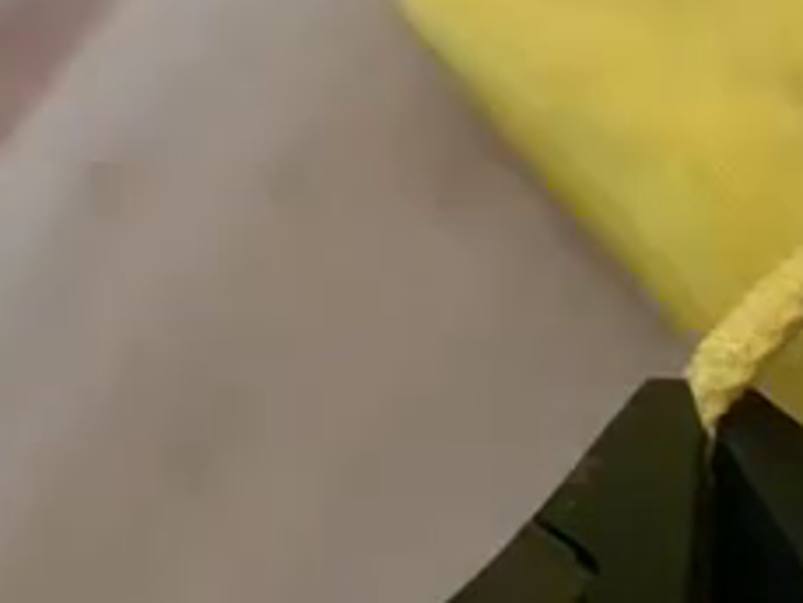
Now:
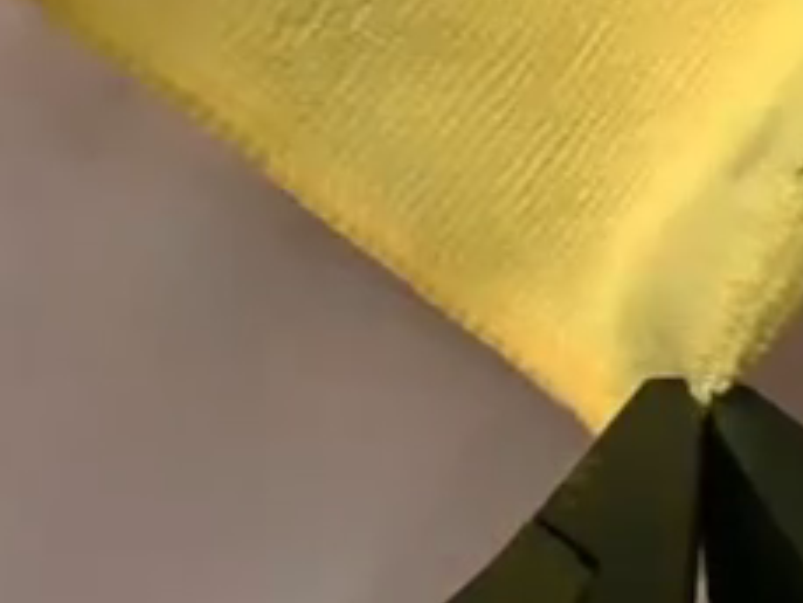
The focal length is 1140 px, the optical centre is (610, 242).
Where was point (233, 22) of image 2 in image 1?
[595, 114]
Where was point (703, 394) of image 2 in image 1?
on the gripper
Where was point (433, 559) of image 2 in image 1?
hidden
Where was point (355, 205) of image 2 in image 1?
[662, 274]
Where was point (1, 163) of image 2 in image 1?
[402, 190]
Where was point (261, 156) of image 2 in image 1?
[596, 222]
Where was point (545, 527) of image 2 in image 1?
on the gripper
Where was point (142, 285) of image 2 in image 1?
[485, 305]
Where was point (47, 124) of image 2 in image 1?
[440, 167]
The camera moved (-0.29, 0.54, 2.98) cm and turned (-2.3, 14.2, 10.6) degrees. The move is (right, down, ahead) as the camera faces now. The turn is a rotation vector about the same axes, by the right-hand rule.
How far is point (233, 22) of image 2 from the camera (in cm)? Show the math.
Match in image 1: (595, 114)
Lens distortion: small
With the camera's turn undone = (595, 114) rotated by (2.3, -14.2, -10.6) degrees = (277, 94)
Shift in y = 94 − 22 = 72 px
Pixels from centre = 94 − 242 = -148 px
Depth = (focal length × move down − pixels from centre × move ahead) ÷ shift = (1140 × 0.54 − (-148) × 2.98) ÷ 72 = (615.6 − (-441.04)) ÷ 72 = 1056.64 ÷ 72 = 14.7 cm
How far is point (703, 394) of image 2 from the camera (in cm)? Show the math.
Match in image 1: it moves with the camera, so can't triangulate
Depth by eye ≈ 10.3 cm
